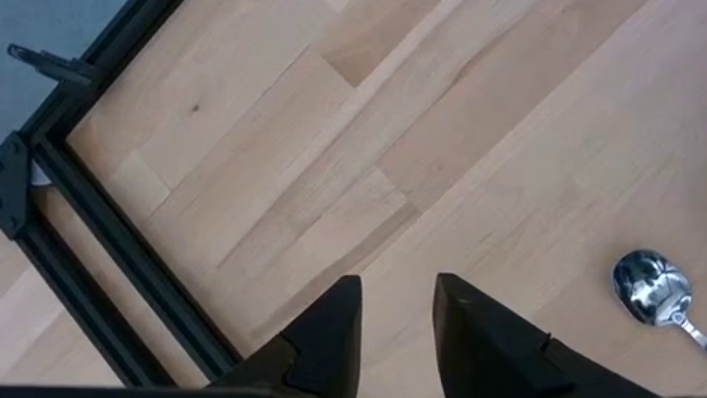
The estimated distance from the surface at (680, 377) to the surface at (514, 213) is 13.8 cm.
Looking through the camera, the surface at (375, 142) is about 33.5 cm away.
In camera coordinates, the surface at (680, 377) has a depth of 28.6 cm.
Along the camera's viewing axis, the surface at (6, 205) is 37.0 cm out.
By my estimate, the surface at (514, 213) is 31.3 cm from the camera.
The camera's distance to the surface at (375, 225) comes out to 33.2 cm.
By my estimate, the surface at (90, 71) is 35.9 cm from the camera.
